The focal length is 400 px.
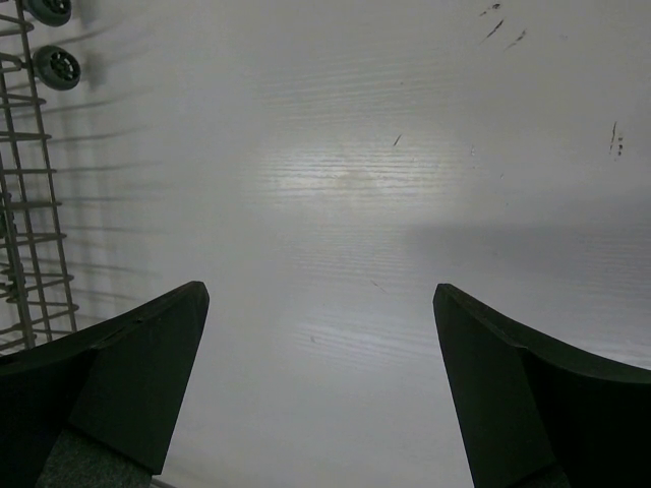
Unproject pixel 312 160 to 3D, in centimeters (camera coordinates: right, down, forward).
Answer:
(-1.5, -5.7, 28.0)

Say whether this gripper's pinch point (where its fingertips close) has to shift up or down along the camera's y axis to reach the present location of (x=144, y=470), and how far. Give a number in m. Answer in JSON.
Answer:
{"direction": "down", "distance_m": 0.041}

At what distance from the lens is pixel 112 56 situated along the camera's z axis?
347 mm

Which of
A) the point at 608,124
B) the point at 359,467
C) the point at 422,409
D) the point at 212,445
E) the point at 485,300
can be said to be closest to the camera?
the point at 608,124

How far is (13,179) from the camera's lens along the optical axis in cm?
44.2

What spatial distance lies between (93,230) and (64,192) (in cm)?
5.4

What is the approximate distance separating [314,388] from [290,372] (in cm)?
2.4

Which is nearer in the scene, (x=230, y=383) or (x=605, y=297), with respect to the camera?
(x=605, y=297)

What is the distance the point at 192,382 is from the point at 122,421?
0.310 meters

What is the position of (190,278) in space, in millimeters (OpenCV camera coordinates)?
(-127, 33, 352)

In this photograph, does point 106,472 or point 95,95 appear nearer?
point 106,472

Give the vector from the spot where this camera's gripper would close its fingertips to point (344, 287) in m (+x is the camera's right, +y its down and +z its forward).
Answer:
(0.013, 0.014, 0.138)

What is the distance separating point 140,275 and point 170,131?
0.141m

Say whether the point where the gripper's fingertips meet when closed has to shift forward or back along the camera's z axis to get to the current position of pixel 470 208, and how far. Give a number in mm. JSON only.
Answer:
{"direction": "forward", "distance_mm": 92}

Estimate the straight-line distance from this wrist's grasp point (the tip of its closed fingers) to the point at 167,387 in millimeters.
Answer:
59

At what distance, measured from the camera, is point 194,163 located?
0.327 meters

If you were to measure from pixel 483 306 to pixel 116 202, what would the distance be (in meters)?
0.366

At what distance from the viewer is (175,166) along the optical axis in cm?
33.7

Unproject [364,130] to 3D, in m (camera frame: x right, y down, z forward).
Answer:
(0.020, -0.072, 0.261)

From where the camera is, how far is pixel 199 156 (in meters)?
0.323

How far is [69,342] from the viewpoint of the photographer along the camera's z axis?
8.8cm

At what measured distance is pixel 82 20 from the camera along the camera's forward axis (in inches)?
13.93

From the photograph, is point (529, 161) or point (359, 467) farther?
point (359, 467)

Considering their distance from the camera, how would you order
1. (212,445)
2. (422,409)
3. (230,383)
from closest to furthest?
(422,409) → (230,383) → (212,445)

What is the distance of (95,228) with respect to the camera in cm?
39.7

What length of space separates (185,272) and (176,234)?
35 mm

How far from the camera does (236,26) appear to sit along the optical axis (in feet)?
0.944
